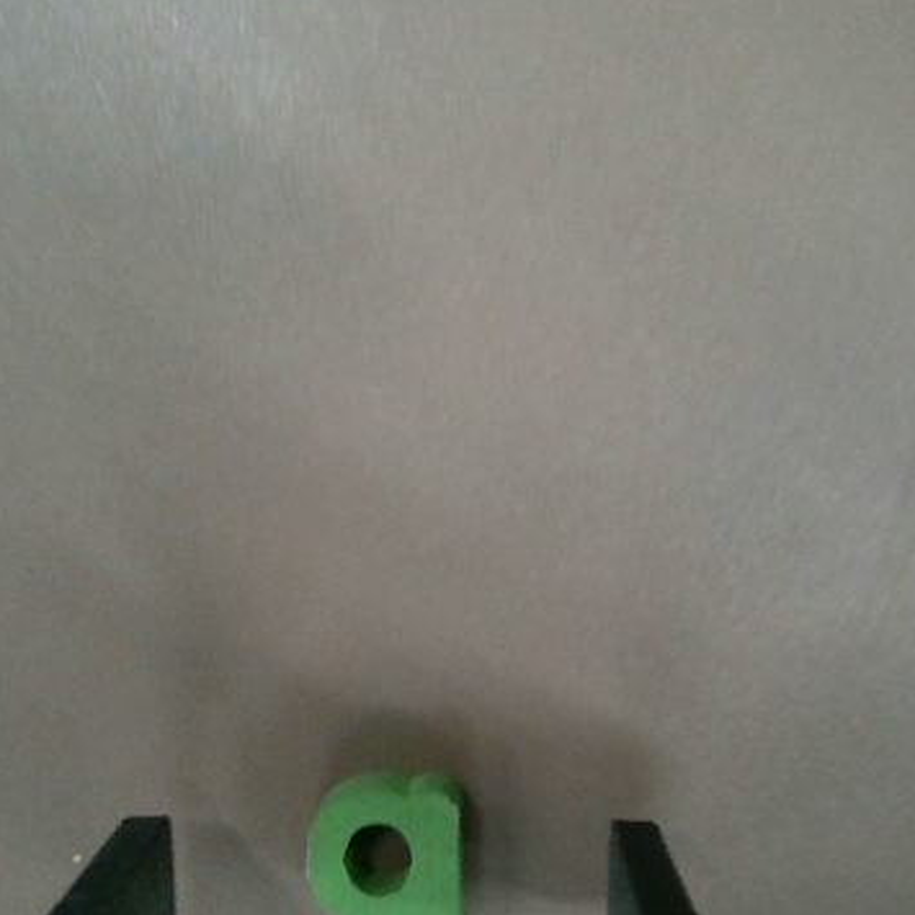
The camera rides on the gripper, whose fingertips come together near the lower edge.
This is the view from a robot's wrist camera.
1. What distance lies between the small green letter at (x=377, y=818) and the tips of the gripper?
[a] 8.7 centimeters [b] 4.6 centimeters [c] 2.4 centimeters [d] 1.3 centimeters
c
